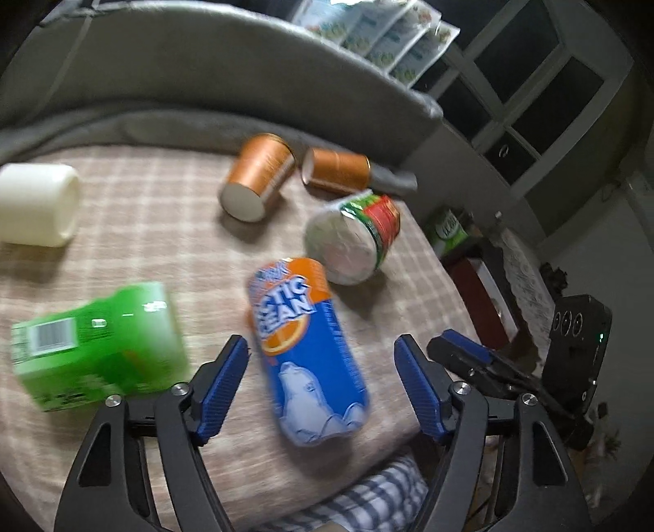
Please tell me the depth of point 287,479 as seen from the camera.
Around 13.8cm.
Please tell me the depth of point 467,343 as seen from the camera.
Around 21.0cm.
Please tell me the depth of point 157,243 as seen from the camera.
Around 19.4cm.
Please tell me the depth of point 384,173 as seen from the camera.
Around 43.8cm.
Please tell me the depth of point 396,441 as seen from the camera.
Around 19.6cm.
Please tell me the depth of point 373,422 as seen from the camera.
Around 19.9cm.
